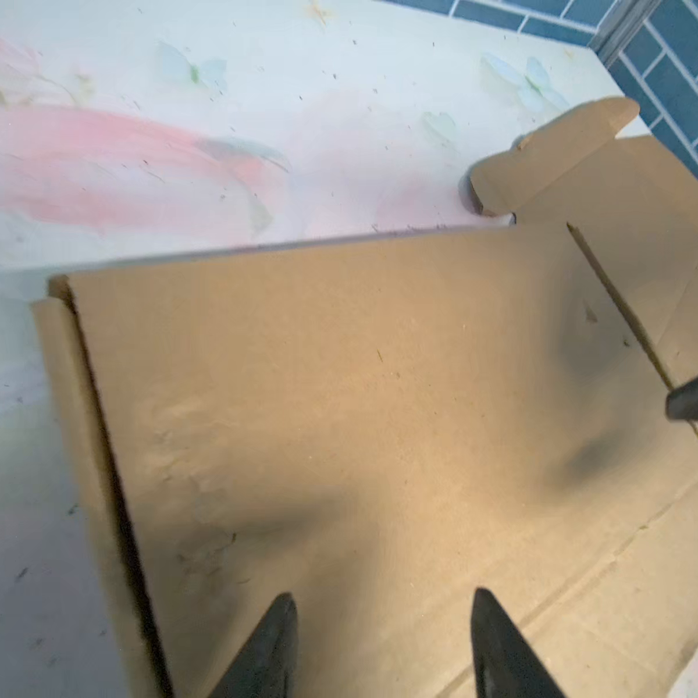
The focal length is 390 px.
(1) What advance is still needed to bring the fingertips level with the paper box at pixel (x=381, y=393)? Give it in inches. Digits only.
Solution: 3.0
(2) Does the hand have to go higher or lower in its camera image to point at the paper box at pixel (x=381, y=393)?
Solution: up
